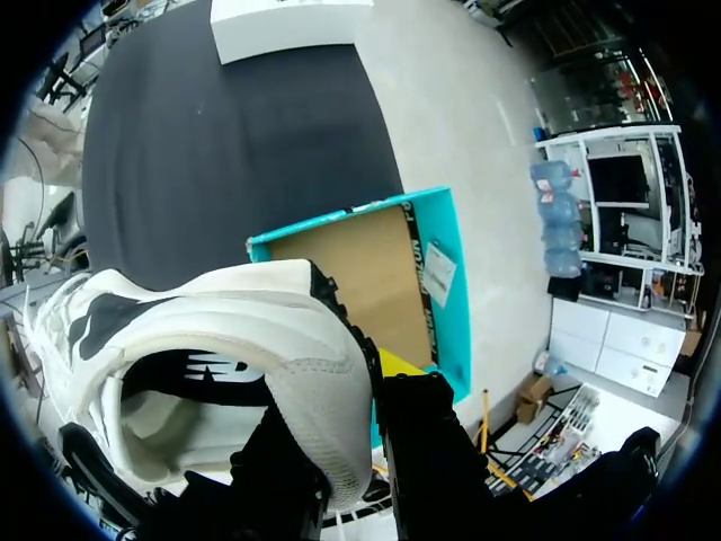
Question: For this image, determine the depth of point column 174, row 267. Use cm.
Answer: 33.7 cm

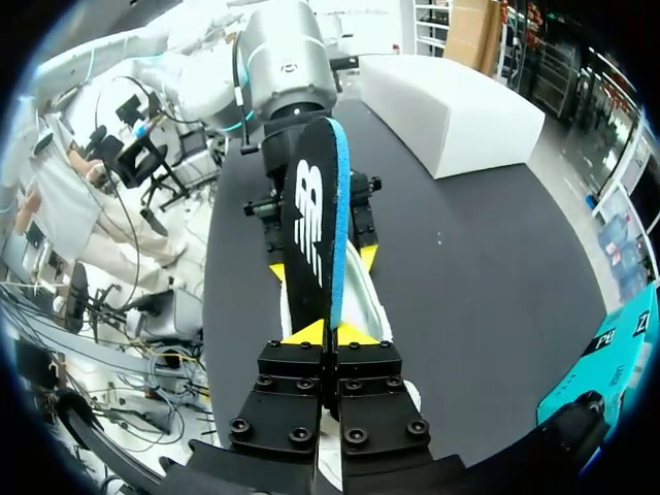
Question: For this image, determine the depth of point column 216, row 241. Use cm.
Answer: 33.0 cm

